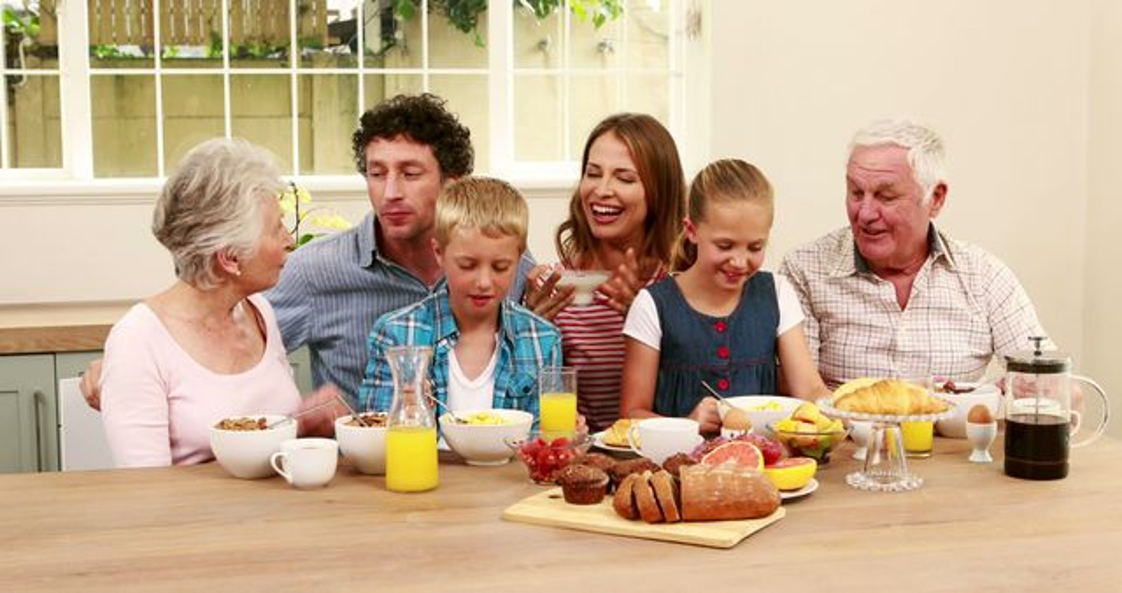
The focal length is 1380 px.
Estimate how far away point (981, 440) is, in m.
2.27
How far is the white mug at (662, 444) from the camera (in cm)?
215.8
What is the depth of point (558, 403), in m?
2.22
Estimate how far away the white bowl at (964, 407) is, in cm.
239.2
